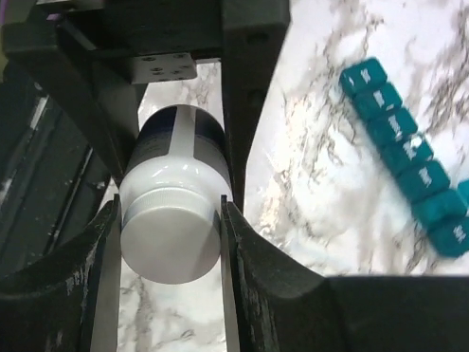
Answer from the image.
1. the small white-capped bottle broader than 2cm
(yes/no)
Yes
2. Distance of the small white-capped bottle @ (x=174, y=184) relative to the lid @ (x=171, y=234), in centimeters?
1.9cm
3. distance camera the lid
Use centimeters.
13.6cm
